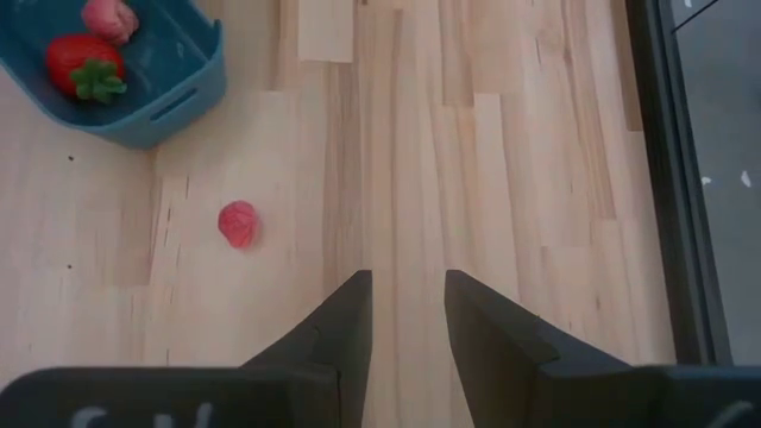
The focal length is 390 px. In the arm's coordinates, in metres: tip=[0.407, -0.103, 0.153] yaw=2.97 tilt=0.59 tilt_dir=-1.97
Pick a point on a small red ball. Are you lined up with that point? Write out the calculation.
Small red ball: at (236, 221)
Where the gripper would land: (357, 292)
Gap right in the image ≈ -0.080 m
Gap up in the image ≈ 0.043 m
Image right, in the arm's axes = (cos(yaw), sin(yaw)) = (cos(2.97), sin(2.97)) = (-0.985, 0.171)
Image up, in the arm's axes = (-sin(yaw), cos(yaw)) = (-0.171, -0.985)
Move = gap right × image right + gap up × image up = -0.080 × (-0.985, 0.171) + 0.043 × (-0.171, -0.985) = (0.071, -0.056) m
Goal = tip + move = (0.407, -0.103) + (0.071, -0.056) = (0.478, -0.159) m
Distance to move = √(0.071² + (-0.056)²) = 0.090 m
Lined up (within 0.02 m)? 0.090 ≥ 0.02, so no
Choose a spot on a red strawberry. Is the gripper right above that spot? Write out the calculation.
Red strawberry: at (83, 60)
Where the gripper would land: (357, 292)
Gap right in the image ≈ -0.173 m
Gap up in the image ≈ 0.136 m
Image right, in the arm's axes = (cos(yaw), sin(yaw)) = (cos(2.97), sin(2.97)) = (-0.985, 0.171)
Image up, in the arm's axes = (-sin(yaw), cos(yaw)) = (-0.171, -0.985)
Move = gap right × image right + gap up × image up = -0.173 × (-0.985, 0.171) + 0.136 × (-0.171, -0.985) = (0.147, -0.164) m
Goal = tip + move = (0.407, -0.103) + (0.147, -0.164) = (0.554, -0.267) m
Distance to move = √(0.147² + (-0.164)²) = 0.220 m
Lined up (within 0.02 m)? 0.220 ≥ 0.02, so no
